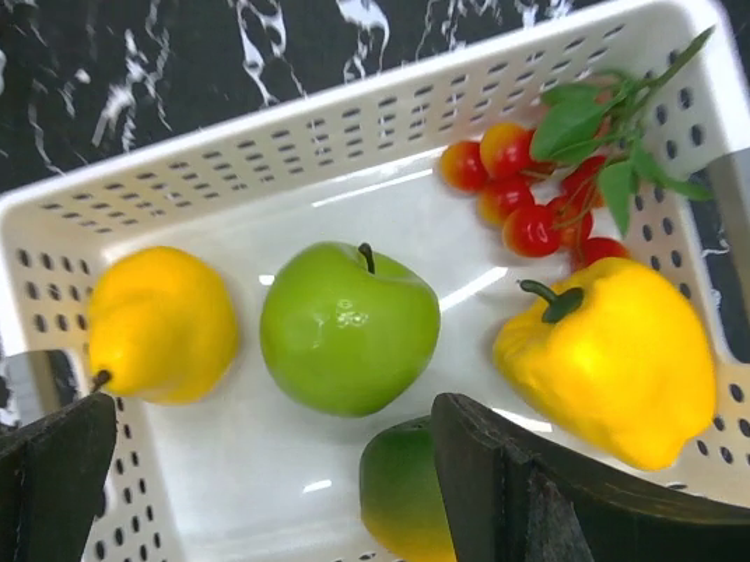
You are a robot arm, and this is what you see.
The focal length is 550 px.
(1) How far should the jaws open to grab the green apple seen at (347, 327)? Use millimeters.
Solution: 73mm.
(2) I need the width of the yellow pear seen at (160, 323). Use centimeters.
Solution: 6.9cm.
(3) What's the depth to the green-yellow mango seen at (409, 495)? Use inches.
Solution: 8.7in.
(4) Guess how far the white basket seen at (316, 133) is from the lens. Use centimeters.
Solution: 23.0cm.
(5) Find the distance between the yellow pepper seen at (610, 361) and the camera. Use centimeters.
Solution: 21.0cm.
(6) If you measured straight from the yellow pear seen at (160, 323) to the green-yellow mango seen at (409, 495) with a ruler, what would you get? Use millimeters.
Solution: 123mm.
